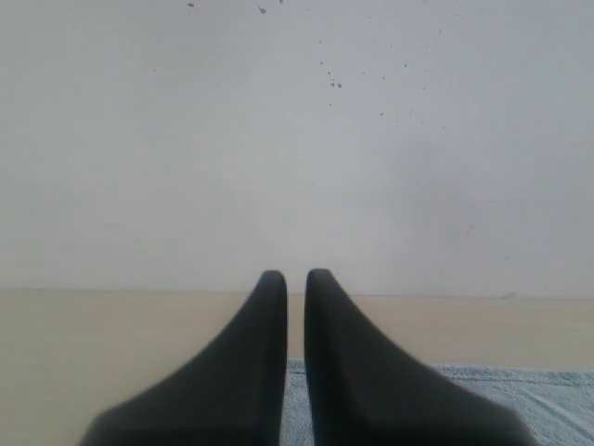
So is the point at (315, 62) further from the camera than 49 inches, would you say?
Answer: no
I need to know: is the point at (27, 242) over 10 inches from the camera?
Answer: yes
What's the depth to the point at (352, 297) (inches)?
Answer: 28.0
